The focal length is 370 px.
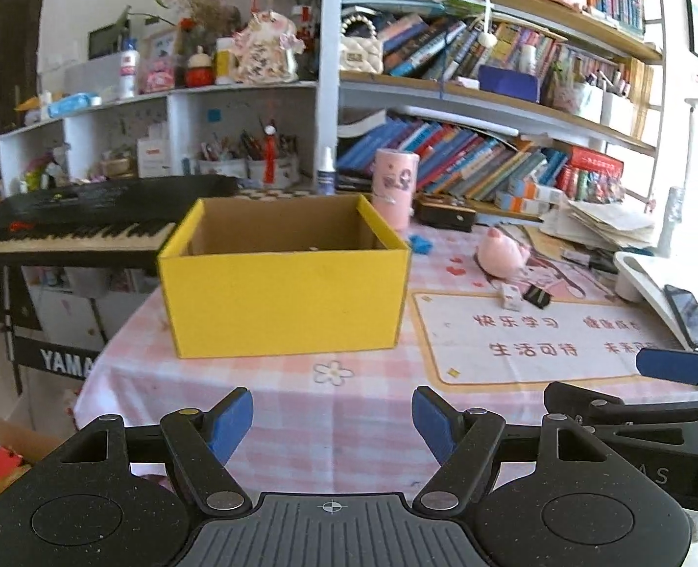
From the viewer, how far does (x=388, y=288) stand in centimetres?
36.2

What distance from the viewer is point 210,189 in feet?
2.583

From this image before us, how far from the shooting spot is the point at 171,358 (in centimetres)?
35.5

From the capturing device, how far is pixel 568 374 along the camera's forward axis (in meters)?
0.373

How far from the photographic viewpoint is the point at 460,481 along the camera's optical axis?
0.063 meters

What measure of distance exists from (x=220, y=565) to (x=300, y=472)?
0.391 metres

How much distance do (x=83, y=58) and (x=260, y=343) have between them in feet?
4.439

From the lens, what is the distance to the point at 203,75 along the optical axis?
753mm

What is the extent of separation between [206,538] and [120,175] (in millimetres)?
1196

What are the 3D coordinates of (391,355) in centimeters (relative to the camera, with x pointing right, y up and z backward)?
(4.6, -7.8, -39.1)

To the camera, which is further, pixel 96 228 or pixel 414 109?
pixel 414 109

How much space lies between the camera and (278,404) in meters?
0.337

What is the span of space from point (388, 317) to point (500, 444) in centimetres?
29.4

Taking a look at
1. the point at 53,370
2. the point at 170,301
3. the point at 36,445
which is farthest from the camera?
the point at 53,370

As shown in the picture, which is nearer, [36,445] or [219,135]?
[36,445]

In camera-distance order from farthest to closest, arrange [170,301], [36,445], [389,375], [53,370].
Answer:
[53,370] → [36,445] → [389,375] → [170,301]

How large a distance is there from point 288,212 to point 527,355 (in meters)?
0.376

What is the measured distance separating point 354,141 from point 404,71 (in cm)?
22.1

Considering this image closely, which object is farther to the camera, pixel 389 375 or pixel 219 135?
pixel 219 135

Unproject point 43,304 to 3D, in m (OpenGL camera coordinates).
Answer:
(-1.194, -0.063, -1.065)

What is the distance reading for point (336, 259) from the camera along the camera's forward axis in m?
0.334

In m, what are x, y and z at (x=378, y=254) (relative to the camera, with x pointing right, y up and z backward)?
(0.028, 0.027, -0.341)

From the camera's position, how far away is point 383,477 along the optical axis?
386mm
